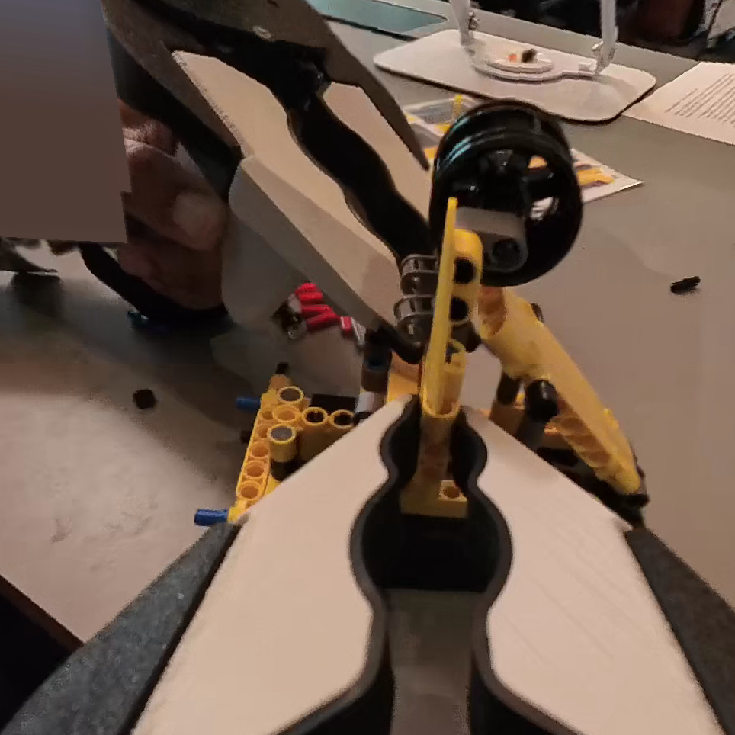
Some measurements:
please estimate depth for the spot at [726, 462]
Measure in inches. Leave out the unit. 9
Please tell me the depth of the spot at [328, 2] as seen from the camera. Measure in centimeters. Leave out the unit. 78
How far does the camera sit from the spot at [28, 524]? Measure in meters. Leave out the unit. 0.21
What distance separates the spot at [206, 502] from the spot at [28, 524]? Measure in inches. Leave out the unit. 2
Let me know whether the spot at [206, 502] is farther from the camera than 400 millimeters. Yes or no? no
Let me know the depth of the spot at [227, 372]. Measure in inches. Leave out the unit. 11
